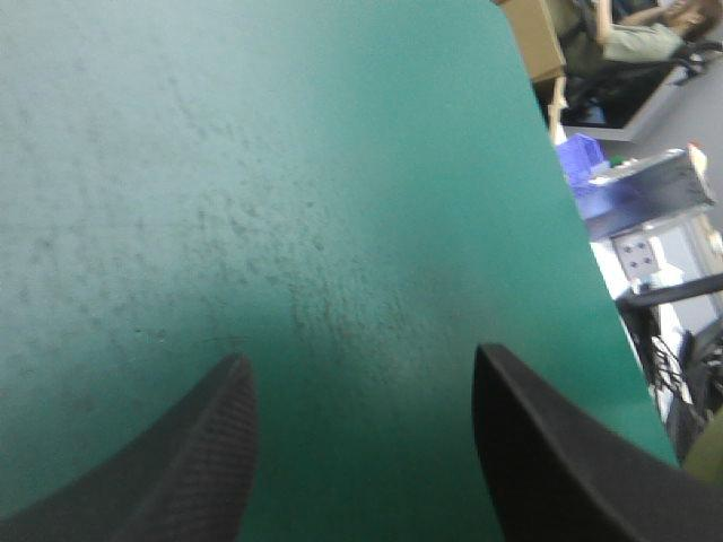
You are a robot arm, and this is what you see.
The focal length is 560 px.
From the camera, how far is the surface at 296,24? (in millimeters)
about 408 millimeters
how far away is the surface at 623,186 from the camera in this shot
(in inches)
about 64.6 inches
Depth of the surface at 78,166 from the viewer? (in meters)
about 0.236 meters
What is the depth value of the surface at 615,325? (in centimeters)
about 77.4 centimeters
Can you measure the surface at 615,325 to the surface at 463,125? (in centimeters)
about 38.0 centimeters
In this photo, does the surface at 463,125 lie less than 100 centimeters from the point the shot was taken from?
yes
